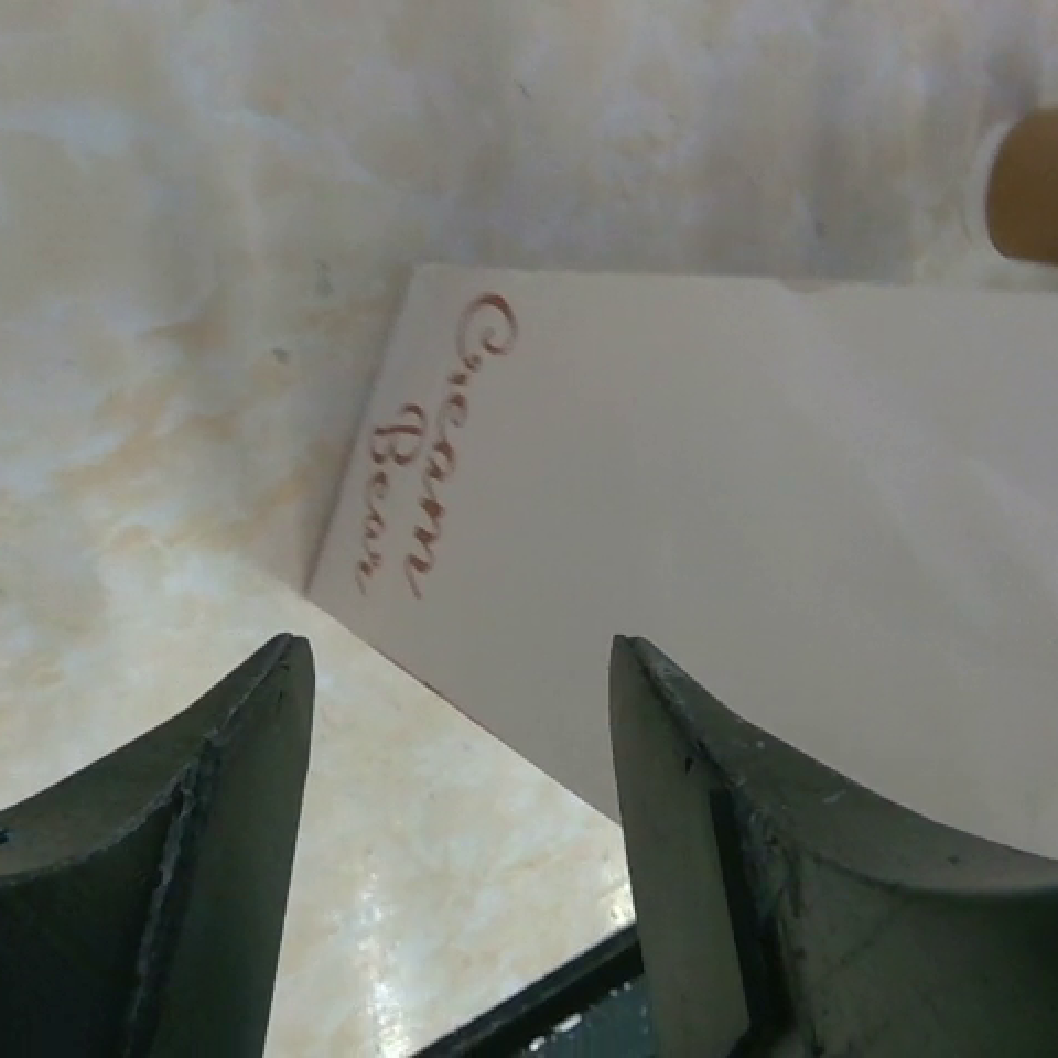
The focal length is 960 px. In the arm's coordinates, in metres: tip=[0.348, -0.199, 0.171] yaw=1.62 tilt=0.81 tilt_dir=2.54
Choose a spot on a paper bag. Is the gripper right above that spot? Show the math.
Paper bag: pixel (977, 519)
Spot straight below the gripper: (172, 484)
Gap right in the image: about 0.088 m
Gap up in the image: about 0.016 m, ignoring height (the point only appears below the landing spot because of the viewpoint)
Image right, in the arm's axes = (cos(yaw), sin(yaw)) = (cos(1.62), sin(1.62)) = (-0.049, 0.999)
Image up, in the arm's axes = (-sin(yaw), cos(yaw)) = (-0.999, -0.049)
Move = gap right * image right + gap up * image up = 0.088 * (-0.049, 0.999) + 0.016 * (-0.999, -0.049) = (-0.020, 0.087) m
Target = tip + move = (0.348, -0.199) + (-0.020, 0.087) = (0.328, -0.112) m
Length of the move = sqrt((-0.020)^2 + 0.087^2) = 0.089 m
Lined up (within 0.02 m)? 0.089 >= 0.02, so no
